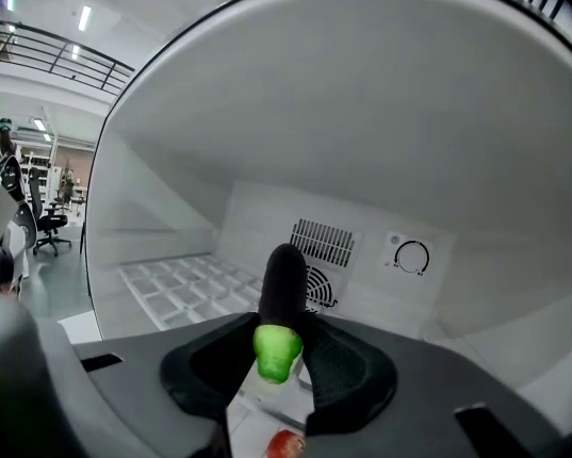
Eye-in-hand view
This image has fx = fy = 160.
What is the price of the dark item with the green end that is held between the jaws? The price of that item cannot be determined from the photo.
Let me know the depth of the vent at pixel column 322, row 243. In cm, please. No need to be exact. About 21 cm.
How far back from the lens is the spot at column 230, row 249, in cm? No need to be exact. About 27 cm.
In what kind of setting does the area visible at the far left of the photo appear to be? It appears to be an indoor office or workshop space with bright ceiling lights.
Tell me if the spot at pixel column 179, row 285 is beyond 30 cm from the camera. Nope.
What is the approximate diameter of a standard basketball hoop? About 46 centimetres (18 inches).
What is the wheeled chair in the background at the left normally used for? Sitting at a desk.
Distance of the spot at pixel column 179, row 285 relative to the vent at pixel column 322, row 243, in cm? No need to be exact. About 18 cm.
